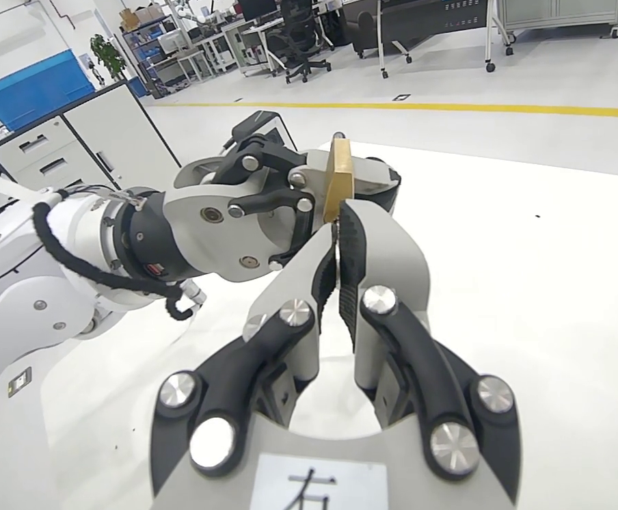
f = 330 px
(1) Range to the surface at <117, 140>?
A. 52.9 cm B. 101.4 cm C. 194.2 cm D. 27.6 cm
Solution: C. 194.2 cm
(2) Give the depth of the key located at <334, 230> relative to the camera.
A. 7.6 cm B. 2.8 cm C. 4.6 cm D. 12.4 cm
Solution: D. 12.4 cm
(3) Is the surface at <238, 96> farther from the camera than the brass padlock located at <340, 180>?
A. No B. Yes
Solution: B. Yes
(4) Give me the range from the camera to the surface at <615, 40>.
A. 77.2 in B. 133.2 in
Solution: A. 77.2 in
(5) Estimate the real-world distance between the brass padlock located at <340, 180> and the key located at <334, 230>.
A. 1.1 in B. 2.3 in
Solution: A. 1.1 in
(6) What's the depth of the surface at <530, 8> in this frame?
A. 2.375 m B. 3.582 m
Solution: A. 2.375 m
